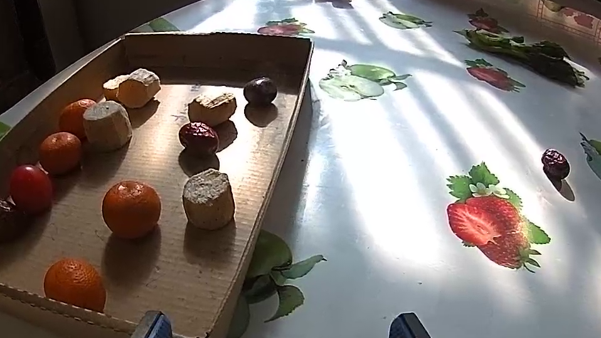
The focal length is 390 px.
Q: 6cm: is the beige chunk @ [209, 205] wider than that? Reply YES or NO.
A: NO.
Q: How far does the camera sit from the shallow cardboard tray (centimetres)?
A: 19.2cm.
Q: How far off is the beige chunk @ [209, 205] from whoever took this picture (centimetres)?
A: 19.8cm.
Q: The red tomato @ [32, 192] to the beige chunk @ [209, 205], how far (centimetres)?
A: 12.1cm.
